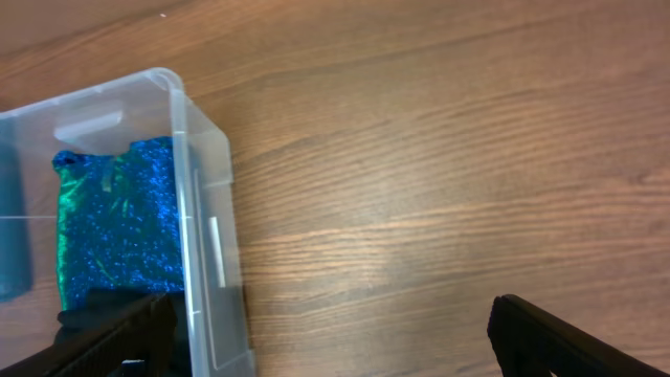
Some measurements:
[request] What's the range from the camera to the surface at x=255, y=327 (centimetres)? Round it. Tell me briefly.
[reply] Roughly 40 cm.
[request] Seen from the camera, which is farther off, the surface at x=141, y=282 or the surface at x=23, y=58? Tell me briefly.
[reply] Looks like the surface at x=23, y=58.
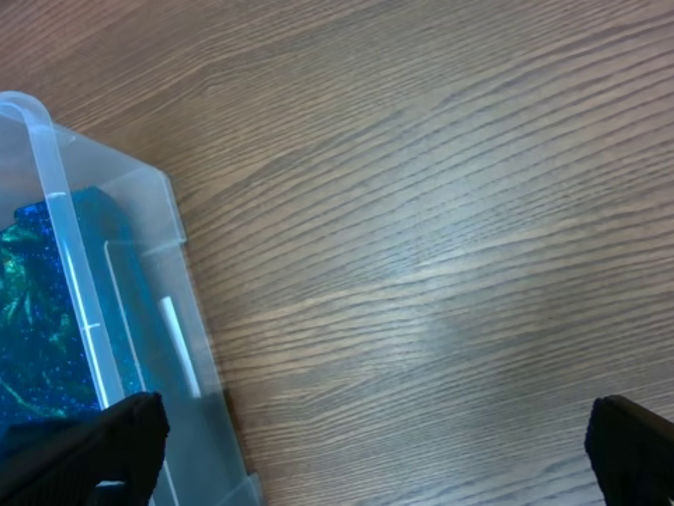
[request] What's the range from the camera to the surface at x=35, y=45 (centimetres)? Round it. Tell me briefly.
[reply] Roughly 47 cm.
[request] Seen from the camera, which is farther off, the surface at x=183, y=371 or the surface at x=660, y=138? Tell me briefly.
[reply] Looks like the surface at x=183, y=371.
